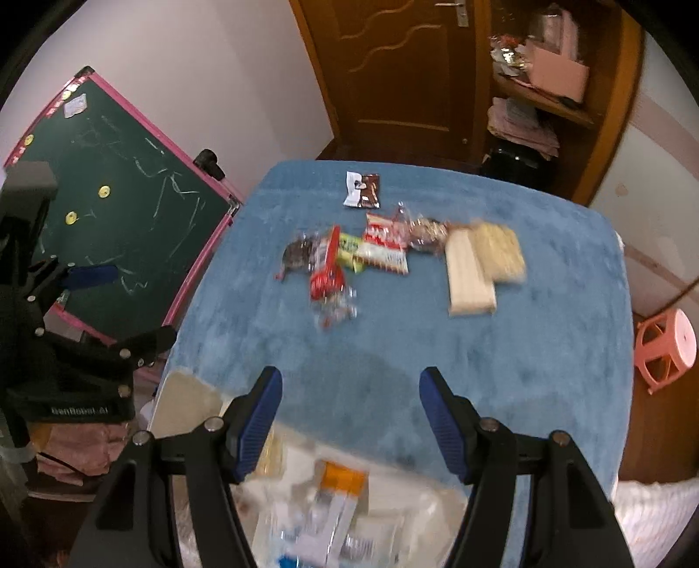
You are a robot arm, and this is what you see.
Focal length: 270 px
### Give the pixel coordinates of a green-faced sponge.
No green-faced sponge in view

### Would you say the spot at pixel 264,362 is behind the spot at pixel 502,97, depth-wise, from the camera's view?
No

